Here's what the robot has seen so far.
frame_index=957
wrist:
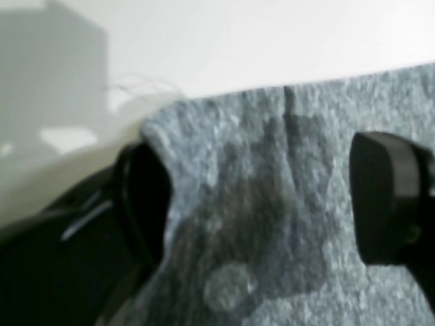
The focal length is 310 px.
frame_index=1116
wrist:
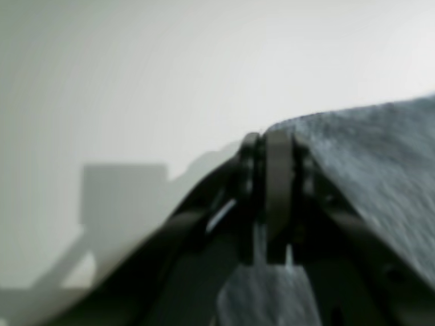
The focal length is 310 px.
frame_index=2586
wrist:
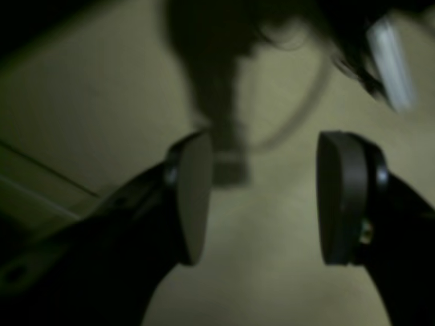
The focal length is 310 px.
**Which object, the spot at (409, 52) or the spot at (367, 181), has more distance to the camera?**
the spot at (409, 52)

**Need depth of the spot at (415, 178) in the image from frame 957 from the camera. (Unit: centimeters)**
6.6cm

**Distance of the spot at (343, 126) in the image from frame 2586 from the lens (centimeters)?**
22.5cm

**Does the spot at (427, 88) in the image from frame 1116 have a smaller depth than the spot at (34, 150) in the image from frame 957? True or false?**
false

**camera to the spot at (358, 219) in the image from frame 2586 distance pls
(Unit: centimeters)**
7.7cm

